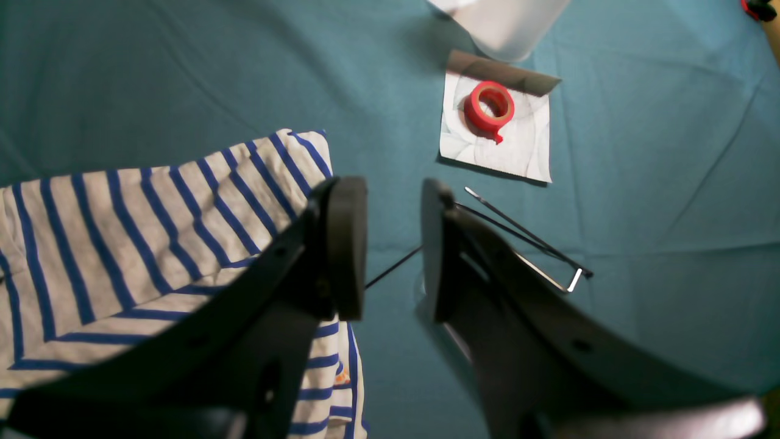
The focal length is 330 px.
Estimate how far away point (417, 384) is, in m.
0.26
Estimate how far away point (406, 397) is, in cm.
25.2
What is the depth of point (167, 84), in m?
0.26
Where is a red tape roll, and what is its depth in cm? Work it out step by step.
Location: (489, 92)
Edge pixels: (472, 91), (508, 121)
Size in pixels = sqrt((508 - 472)**2 + (121 - 91)**2) = 47 px
Actual size ~ 4.5 cm
Distance = focal length * actual size / size in pixels = 330 * 4.5 / 47 = 31.6 cm
